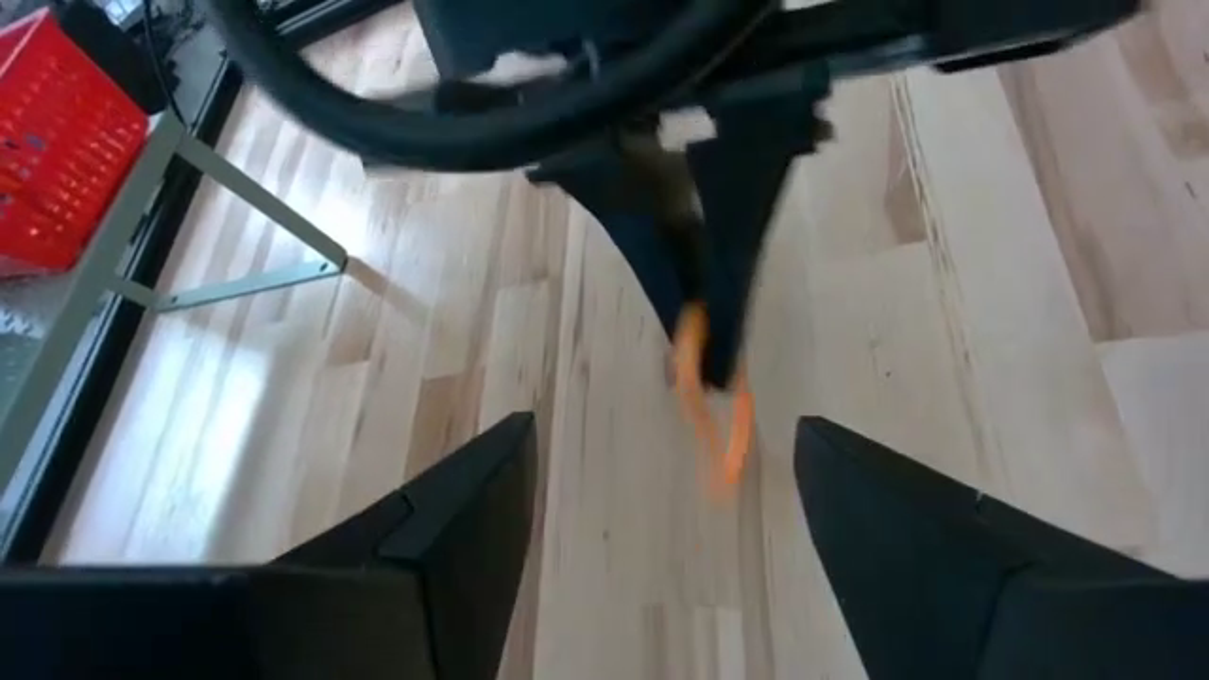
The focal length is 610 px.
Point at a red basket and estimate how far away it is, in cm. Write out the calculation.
Pixel: (72, 123)
Edge pixels: (73, 42), (73, 263)
Span in the image = 263 - 42 = 221 px
Physical span ~ 10.0 cm
Depth = focal length * physical span / span in the image = 610 * 10.0 / 221 = 27.6 cm
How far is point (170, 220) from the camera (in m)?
0.56
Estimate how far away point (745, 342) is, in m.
0.27
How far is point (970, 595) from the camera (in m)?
0.06
